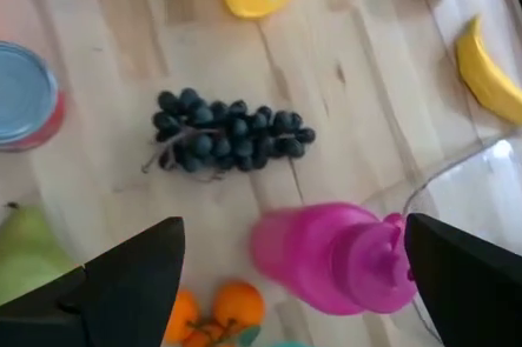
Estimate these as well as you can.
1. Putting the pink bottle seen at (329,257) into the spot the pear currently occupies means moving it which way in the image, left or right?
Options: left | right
left
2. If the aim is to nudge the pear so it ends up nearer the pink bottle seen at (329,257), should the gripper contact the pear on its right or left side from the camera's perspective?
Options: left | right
left
